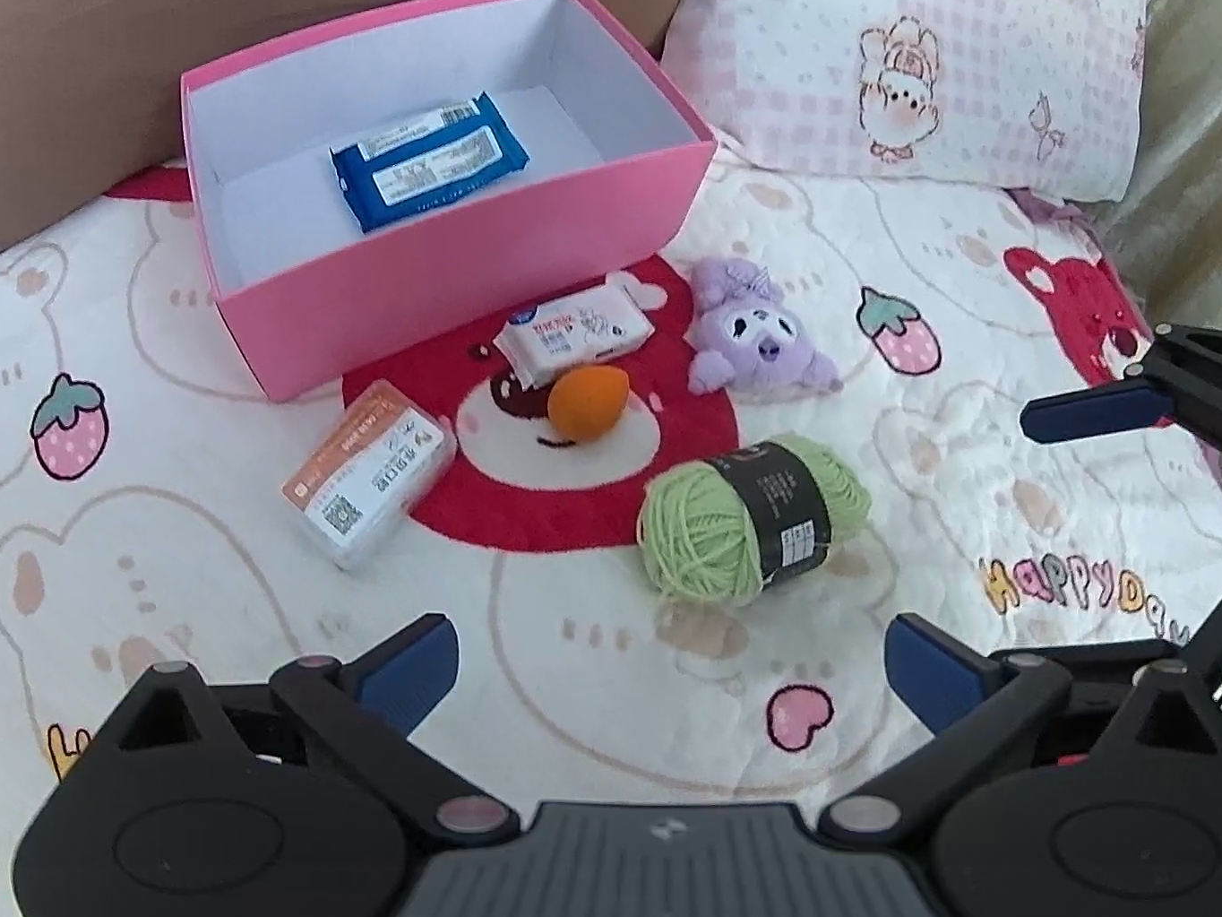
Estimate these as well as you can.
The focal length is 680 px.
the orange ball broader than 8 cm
No

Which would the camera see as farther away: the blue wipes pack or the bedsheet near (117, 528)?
The blue wipes pack

